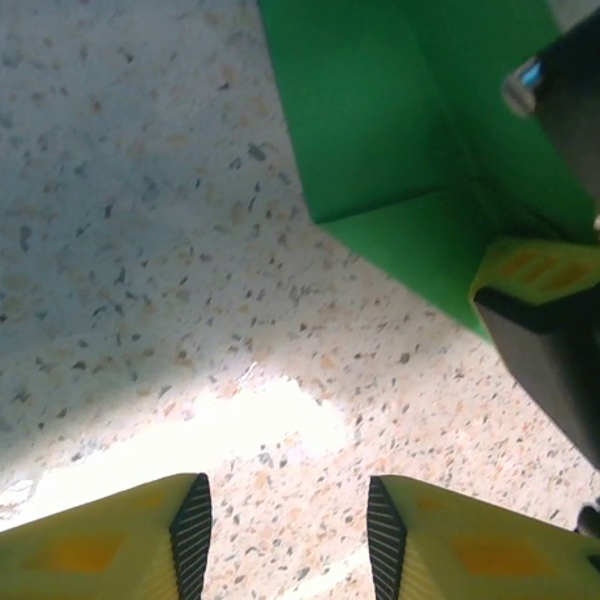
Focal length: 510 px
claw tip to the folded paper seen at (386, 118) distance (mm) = 98
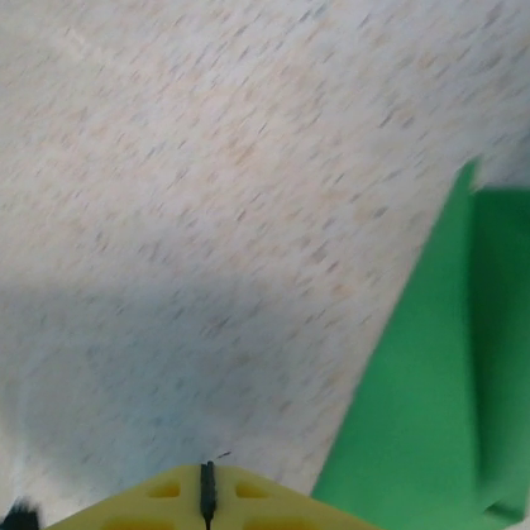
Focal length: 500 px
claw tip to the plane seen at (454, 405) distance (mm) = 98
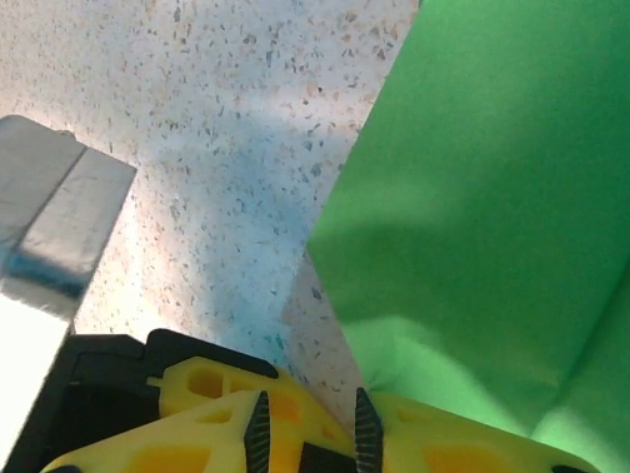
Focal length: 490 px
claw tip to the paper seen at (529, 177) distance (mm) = 59
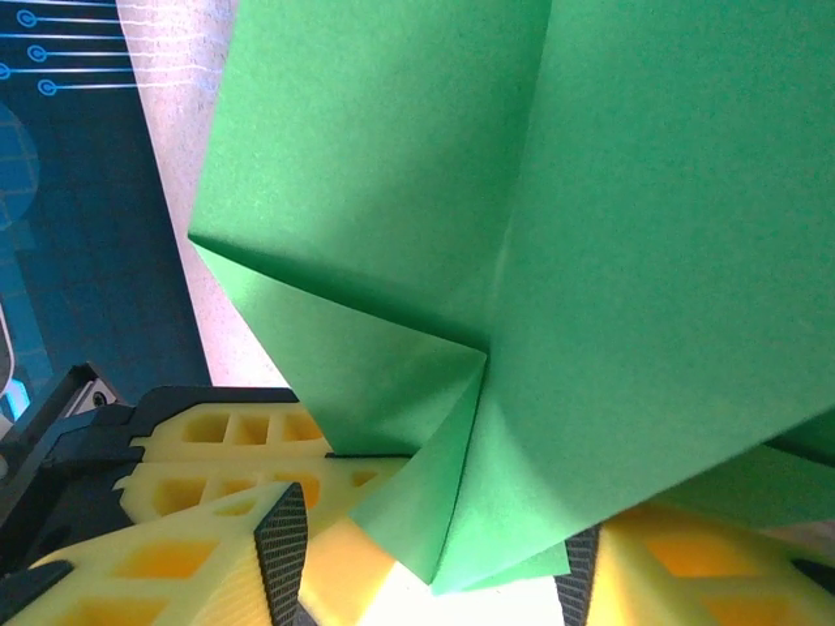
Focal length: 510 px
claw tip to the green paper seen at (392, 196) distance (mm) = 56
